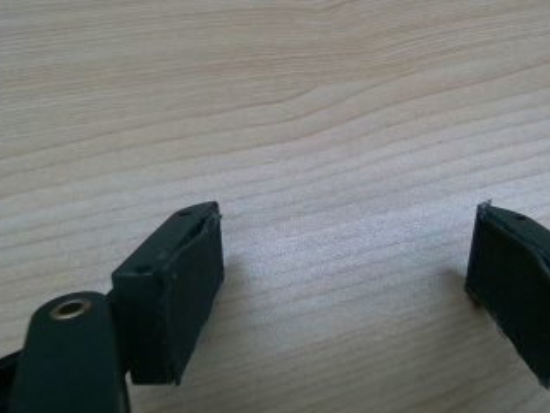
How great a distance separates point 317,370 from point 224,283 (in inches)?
1.46

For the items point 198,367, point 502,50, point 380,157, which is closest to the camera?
point 198,367

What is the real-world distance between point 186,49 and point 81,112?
0.159ft

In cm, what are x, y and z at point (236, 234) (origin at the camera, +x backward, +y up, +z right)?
(-12.0, -0.9, -1.2)

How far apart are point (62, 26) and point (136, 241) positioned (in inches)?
4.40

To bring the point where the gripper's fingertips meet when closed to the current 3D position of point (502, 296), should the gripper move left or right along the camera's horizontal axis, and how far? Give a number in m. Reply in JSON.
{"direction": "right", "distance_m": 0.029}

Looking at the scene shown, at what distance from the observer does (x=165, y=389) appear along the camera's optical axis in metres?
0.102

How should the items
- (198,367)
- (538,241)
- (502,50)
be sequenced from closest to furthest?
(538,241) < (198,367) < (502,50)

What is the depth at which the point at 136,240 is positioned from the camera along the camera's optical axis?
12.2 centimetres

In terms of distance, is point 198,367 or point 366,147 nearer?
point 198,367

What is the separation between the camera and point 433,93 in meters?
0.141

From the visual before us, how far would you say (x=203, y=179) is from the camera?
0.426ft

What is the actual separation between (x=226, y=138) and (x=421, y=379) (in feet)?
0.327

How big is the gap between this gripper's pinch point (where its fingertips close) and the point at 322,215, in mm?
12

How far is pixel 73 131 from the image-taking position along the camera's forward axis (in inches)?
5.60

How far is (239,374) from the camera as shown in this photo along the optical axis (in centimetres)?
10.2

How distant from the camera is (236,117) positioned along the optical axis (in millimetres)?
141

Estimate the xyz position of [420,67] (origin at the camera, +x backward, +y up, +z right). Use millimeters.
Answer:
(-147, 57, 60)

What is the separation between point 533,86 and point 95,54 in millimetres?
179

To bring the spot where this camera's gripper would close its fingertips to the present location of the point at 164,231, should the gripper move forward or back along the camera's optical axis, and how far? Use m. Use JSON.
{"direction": "back", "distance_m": 0.030}

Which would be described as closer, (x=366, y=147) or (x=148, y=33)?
(x=366, y=147)

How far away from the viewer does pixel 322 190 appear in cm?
12.5

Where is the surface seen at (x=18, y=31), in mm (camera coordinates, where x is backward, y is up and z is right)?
(-169, 74, -109)

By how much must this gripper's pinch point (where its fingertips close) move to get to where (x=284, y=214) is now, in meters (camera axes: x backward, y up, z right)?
(-0.010, 0.005, -0.017)

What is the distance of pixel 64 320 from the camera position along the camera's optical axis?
0.063m

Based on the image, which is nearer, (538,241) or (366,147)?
(538,241)

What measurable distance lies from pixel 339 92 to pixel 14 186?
4.67 inches
